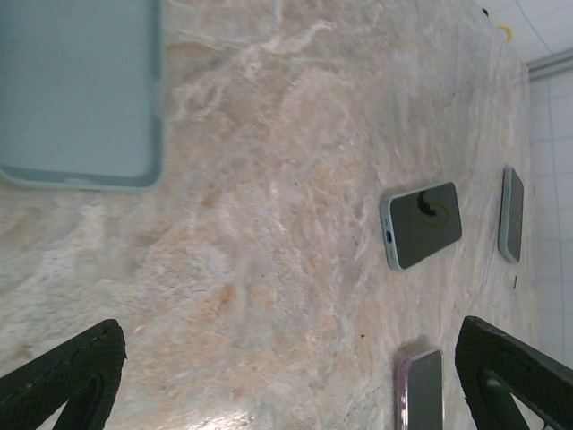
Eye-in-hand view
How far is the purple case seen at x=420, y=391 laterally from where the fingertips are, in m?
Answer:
0.129 m to the right
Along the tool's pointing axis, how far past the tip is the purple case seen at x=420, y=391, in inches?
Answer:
6.0 in
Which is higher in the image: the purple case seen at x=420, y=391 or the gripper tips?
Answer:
the gripper tips
